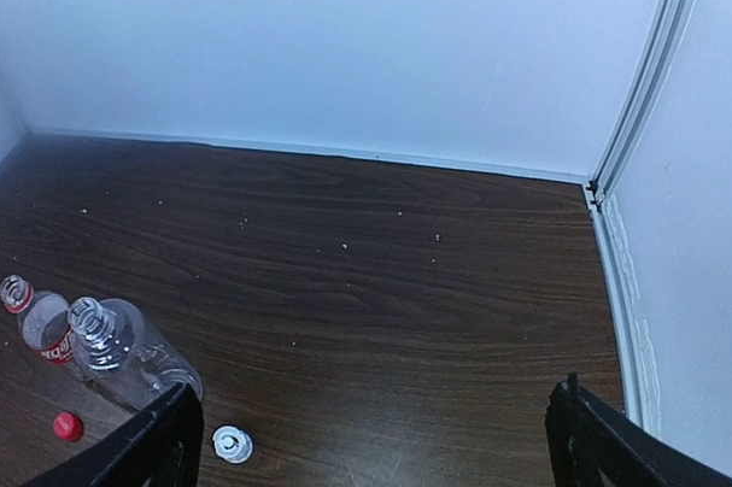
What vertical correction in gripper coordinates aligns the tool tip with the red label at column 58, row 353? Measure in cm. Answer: The gripper should go 16.3 cm down.
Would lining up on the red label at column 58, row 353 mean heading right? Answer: no
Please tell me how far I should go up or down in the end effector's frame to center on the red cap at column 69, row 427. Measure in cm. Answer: Go 25.0 cm down.
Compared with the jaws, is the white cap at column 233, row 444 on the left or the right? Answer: Looks like left.
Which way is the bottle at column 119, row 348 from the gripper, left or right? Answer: Left, no doubt.
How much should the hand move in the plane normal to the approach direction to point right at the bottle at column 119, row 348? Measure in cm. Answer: Go 17.8 cm left and 10.8 cm down.
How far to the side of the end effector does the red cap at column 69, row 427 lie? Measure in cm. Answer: Best guess: 31.0 cm left.
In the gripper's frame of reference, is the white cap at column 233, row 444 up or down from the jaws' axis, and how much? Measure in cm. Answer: Move the gripper 23.1 cm down.
